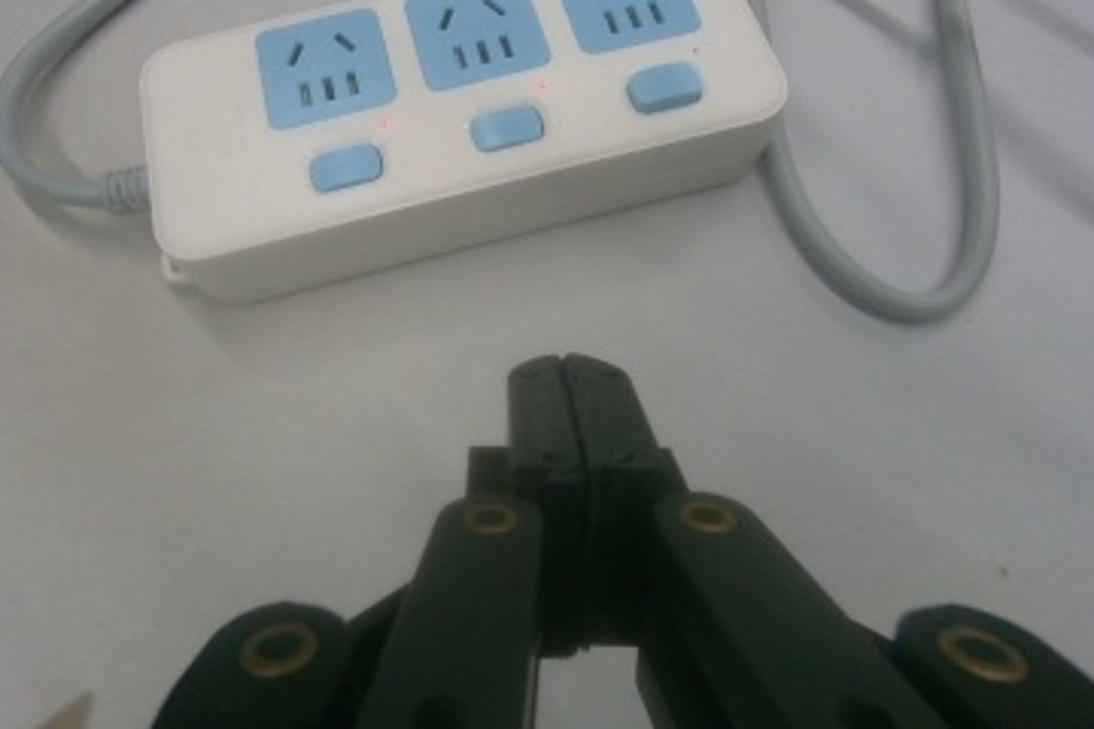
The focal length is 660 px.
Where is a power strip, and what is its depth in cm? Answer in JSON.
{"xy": [390, 132], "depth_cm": 17.0}
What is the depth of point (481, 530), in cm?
7.1
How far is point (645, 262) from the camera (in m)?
0.19
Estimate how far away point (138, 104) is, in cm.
21.3
